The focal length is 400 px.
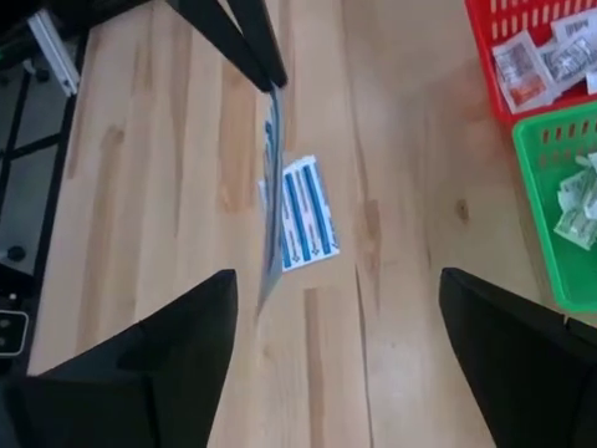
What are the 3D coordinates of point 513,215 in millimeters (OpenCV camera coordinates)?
(148, -6, 273)

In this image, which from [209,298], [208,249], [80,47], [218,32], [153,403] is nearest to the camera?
[153,403]

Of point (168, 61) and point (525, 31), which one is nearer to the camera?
point (525, 31)

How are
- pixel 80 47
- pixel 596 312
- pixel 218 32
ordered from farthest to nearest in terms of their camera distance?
1. pixel 80 47
2. pixel 596 312
3. pixel 218 32

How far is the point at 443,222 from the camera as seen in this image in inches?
11.51

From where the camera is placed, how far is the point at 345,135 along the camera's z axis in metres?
0.351

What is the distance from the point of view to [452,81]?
1.058ft

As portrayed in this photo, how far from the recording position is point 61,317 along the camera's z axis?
430 mm

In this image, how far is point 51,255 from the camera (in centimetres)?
46.8

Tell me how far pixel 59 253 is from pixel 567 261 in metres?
0.490

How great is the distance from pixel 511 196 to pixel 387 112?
12.2 cm

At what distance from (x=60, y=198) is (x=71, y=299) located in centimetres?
13.5

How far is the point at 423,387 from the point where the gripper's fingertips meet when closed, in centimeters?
19.4

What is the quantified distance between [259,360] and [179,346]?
0.883ft

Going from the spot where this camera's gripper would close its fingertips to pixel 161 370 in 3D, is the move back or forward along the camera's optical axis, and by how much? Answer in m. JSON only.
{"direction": "back", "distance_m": 0.048}

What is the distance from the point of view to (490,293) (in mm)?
91

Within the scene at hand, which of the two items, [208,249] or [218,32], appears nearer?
[218,32]

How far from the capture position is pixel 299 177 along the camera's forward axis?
0.356 m

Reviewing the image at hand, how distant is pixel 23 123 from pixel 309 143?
8.392ft

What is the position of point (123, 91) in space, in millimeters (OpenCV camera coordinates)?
(-217, -165, 506)

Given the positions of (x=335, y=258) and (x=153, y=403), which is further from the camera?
(x=335, y=258)

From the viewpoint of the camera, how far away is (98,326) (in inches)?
15.91

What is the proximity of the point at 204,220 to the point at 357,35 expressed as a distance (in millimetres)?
227

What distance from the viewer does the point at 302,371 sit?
0.304 meters

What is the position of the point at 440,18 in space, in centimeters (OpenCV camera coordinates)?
(12.4, -17.9, 34.4)

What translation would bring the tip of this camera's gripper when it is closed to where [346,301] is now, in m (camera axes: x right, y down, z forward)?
(0.023, 0.041, 0.197)

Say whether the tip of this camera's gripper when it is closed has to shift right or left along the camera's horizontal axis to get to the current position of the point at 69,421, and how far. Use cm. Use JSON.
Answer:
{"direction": "left", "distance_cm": 3.7}
